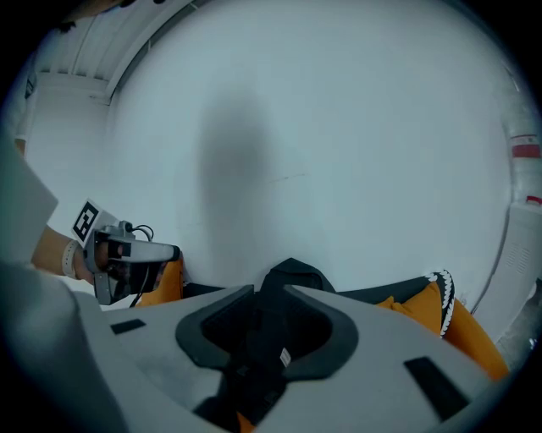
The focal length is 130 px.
- point column 195, row 244 camera distance: 47.3 centimetres
- point column 379, row 282 camera distance: 30.8 centimetres
- point column 253, row 212 camera distance: 37.0 centimetres
- point column 299, row 210 camera distance: 33.2 centimetres
- point column 258, row 281 camera distance: 42.4 centimetres
